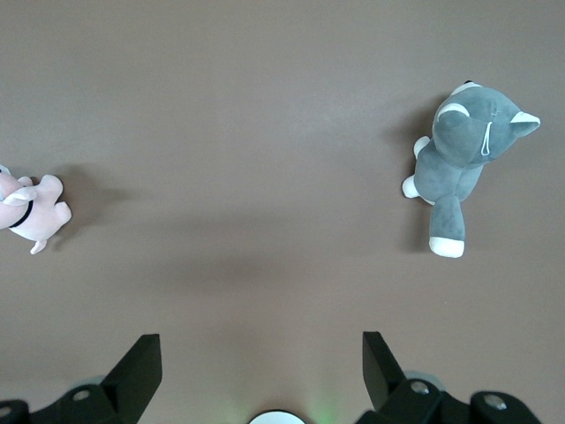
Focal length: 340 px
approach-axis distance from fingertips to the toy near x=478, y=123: 31.7 cm
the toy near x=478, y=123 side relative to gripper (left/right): right
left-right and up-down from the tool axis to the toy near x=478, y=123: right 27.9 cm / up 14.7 cm
